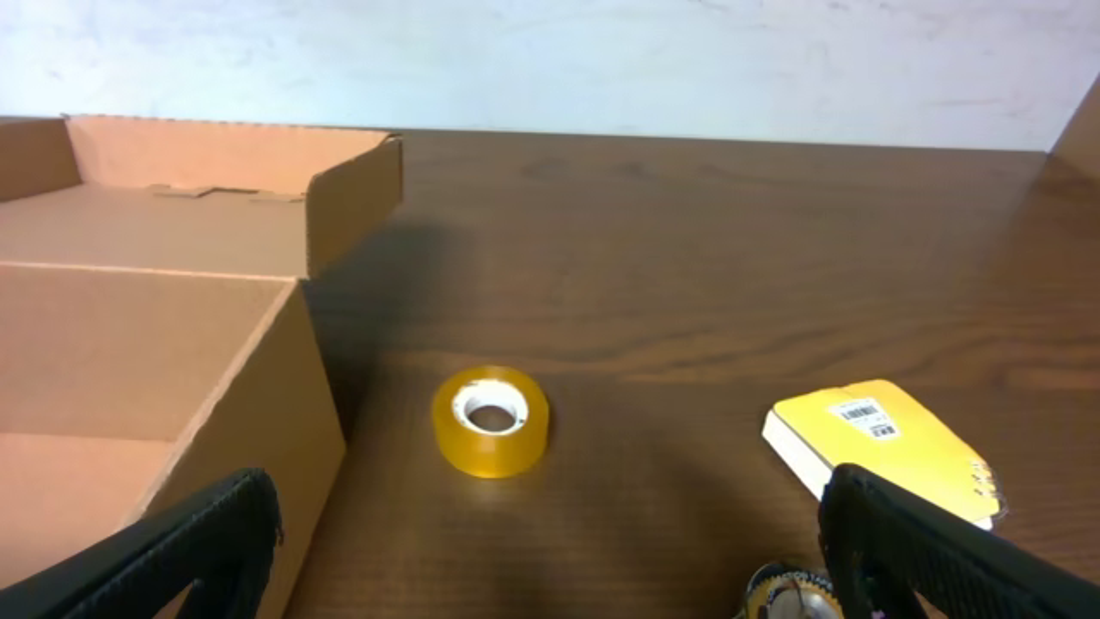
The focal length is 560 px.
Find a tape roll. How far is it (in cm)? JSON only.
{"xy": [490, 454], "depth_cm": 24.9}
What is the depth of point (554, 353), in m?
0.32
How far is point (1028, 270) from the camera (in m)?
0.41
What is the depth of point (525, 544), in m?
0.23
